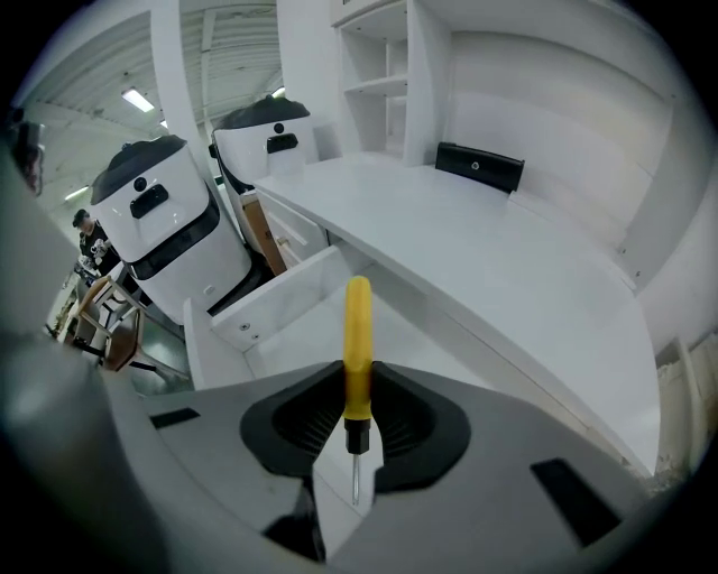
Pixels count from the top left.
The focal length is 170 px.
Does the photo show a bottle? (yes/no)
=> No.
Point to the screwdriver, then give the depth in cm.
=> column 357, row 335, 10.7 centimeters
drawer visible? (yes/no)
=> Yes.
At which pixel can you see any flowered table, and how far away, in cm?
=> No flowered table in view, so I can't say.
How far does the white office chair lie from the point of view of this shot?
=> There isn't a white office chair in this view.
